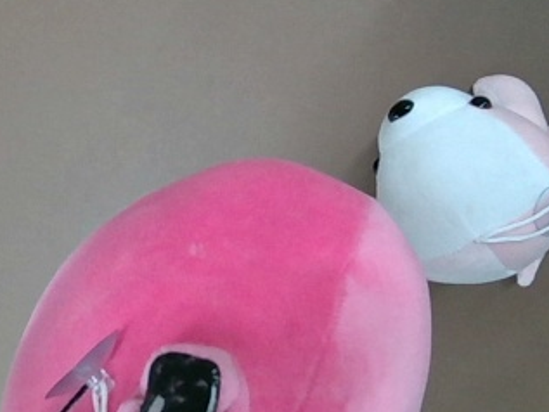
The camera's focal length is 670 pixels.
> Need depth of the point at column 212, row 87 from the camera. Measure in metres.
0.523 metres.
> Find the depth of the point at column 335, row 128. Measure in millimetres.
514 millimetres.
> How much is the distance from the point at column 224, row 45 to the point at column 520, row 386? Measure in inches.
14.2 inches.
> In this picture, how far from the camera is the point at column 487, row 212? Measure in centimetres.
34.6 centimetres.
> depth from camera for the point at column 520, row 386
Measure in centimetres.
55.8 centimetres.
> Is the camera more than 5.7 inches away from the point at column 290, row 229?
Yes.
